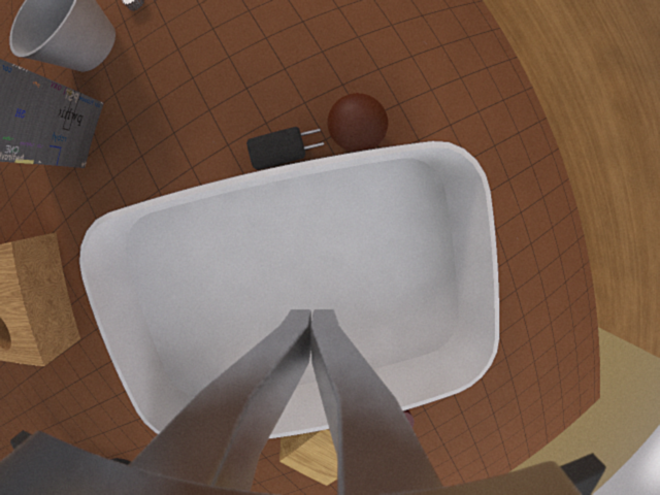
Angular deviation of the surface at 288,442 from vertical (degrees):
0°
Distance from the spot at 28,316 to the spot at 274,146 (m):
0.293 m
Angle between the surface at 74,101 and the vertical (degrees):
0°
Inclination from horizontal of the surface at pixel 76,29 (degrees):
82°
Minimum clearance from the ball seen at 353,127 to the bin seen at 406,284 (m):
0.005 m
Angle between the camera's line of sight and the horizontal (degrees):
79°
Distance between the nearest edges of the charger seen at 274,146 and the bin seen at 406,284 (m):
0.008 m
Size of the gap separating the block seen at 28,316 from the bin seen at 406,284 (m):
0.096 m
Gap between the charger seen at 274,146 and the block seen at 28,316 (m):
0.246 m
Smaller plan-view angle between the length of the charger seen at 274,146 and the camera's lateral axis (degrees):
14°
